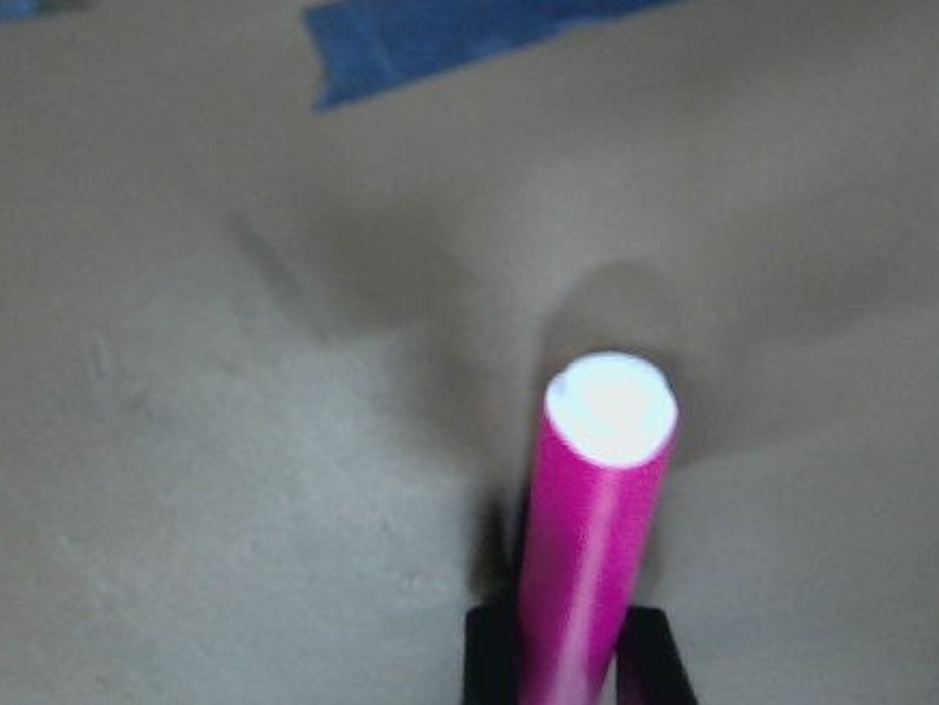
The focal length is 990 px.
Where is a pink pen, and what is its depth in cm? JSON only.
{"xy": [609, 418], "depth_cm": 11.4}
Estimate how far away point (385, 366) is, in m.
0.12
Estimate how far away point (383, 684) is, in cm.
16.7
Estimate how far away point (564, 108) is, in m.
0.10
